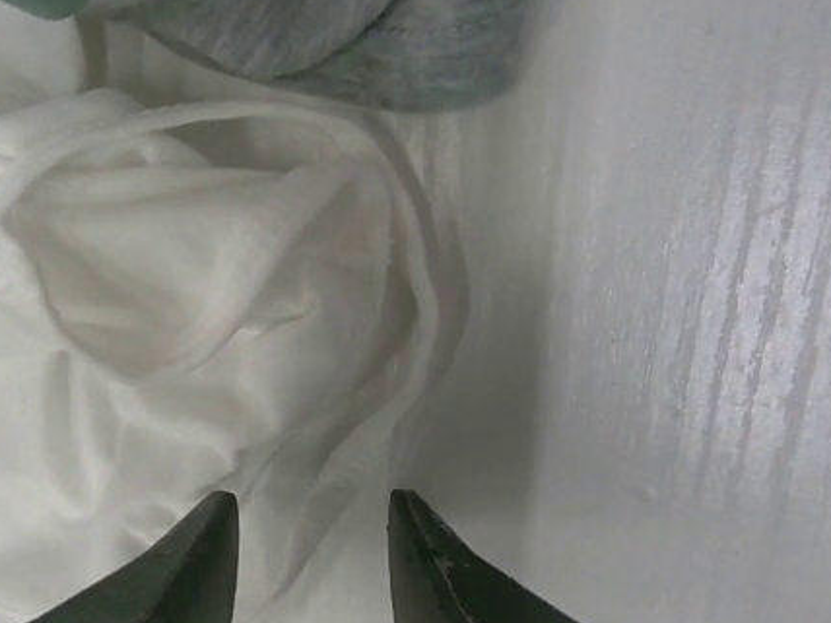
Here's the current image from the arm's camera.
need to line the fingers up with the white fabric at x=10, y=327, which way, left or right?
left

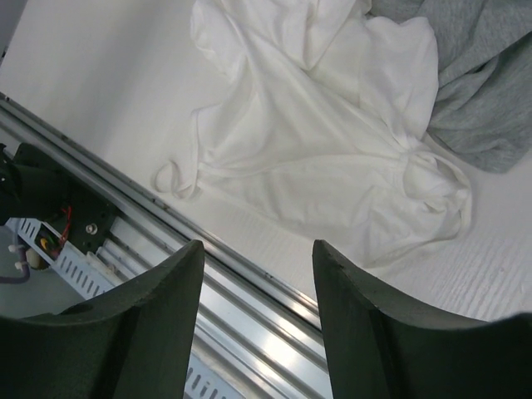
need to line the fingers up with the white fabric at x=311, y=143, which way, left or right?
right

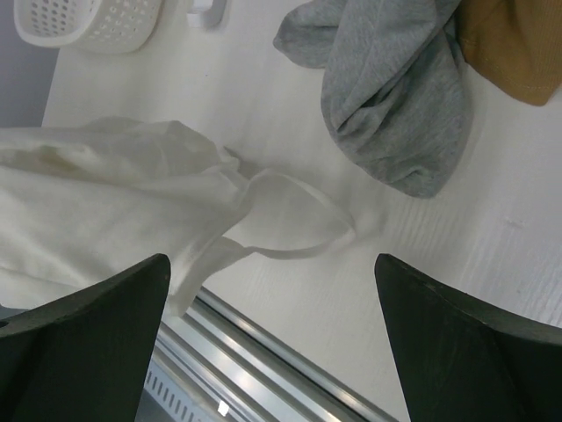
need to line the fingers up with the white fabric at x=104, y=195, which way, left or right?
left

